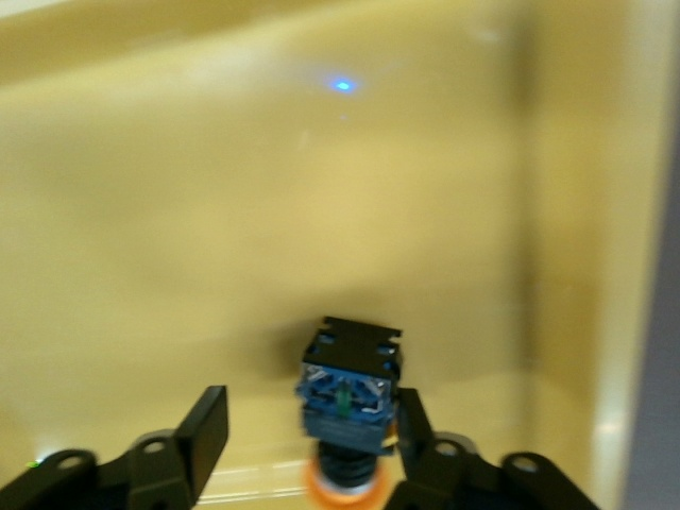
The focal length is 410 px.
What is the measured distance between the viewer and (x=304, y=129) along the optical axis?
0.14 meters

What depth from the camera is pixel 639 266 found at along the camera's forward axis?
13.8 centimetres

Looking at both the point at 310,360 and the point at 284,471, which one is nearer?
the point at 310,360

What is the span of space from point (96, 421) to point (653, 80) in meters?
0.27

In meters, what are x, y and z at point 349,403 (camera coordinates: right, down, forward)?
(0.002, 0.056, 0.158)

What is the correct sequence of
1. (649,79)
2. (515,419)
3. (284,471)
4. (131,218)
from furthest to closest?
(284,471)
(515,419)
(131,218)
(649,79)

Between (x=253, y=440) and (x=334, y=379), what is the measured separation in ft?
0.27

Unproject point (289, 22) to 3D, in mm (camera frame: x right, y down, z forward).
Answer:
(-17, -75, 131)

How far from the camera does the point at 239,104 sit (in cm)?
14.2

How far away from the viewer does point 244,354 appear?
18.8 centimetres

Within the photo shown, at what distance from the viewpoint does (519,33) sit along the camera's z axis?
12.9 cm

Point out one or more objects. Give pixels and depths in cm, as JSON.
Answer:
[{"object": "yellow-capped button", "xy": [349, 400], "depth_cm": 15.8}]

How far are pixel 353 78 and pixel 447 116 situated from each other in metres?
0.04

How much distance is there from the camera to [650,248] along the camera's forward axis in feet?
0.52

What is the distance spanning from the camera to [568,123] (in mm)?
133

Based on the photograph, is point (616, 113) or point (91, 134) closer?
point (616, 113)

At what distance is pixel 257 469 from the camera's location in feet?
0.73

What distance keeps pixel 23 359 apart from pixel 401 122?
203mm
